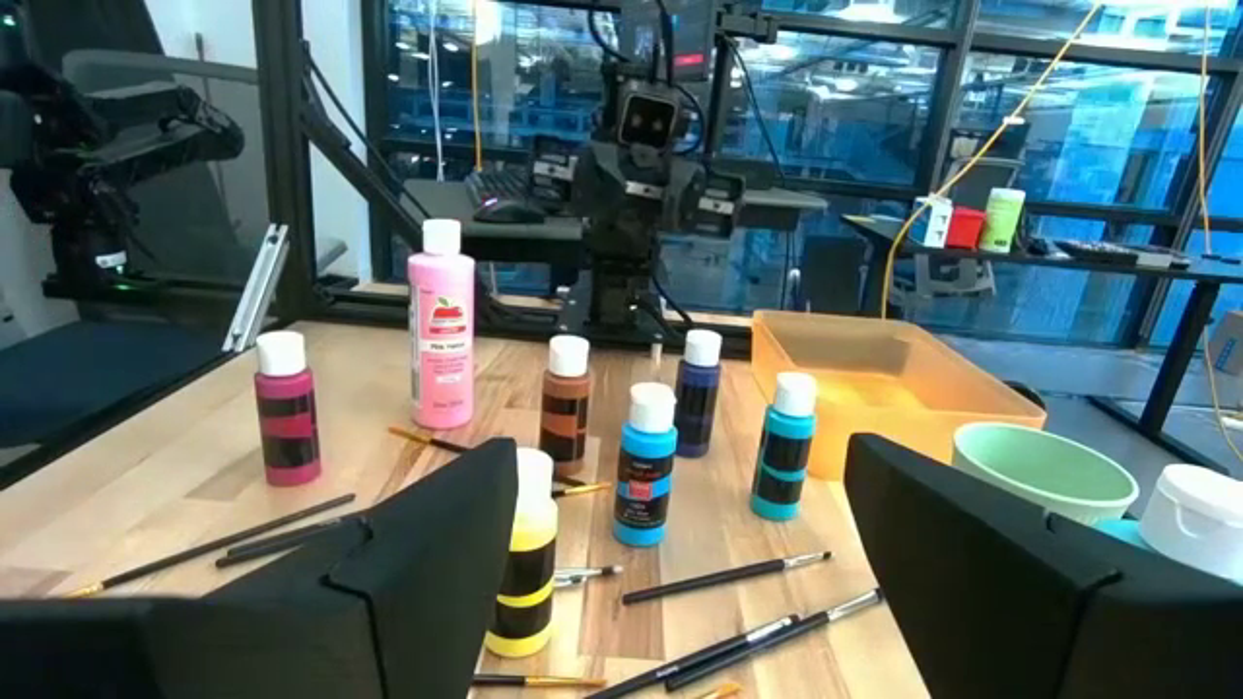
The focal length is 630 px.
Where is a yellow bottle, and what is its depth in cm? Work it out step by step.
Location: (519, 632)
Edge pixels: (514, 656), (549, 455)
Span in the image = sqrt((549 - 514)^2 + (656 - 455)^2) = 204 px
Real span: about 9.8 cm
Distance = focal length * real span / span in the image = 630 * 9.8 / 204 = 30.3 cm
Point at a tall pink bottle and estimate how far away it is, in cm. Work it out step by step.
Location: (441, 268)
Edge pixels: (441, 220), (441, 428)
Span in the image = 428 - 220 = 208 px
Real span: about 16.4 cm
Distance = focal length * real span / span in the image = 630 * 16.4 / 208 = 49.7 cm
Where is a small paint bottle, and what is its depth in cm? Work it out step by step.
Location: (649, 433)
Edge pixels: (635, 544), (656, 384)
Span in the image = sqrt((656 - 635)^2 + (544 - 384)^2) = 161 px
Real span: about 10.1 cm
Distance = focal length * real span / span in the image = 630 * 10.1 / 161 = 39.5 cm
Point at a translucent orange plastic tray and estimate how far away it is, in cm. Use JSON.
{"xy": [904, 389], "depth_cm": 68.7}
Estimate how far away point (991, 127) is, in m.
3.493
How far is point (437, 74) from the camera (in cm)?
310.6
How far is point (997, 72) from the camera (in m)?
3.428
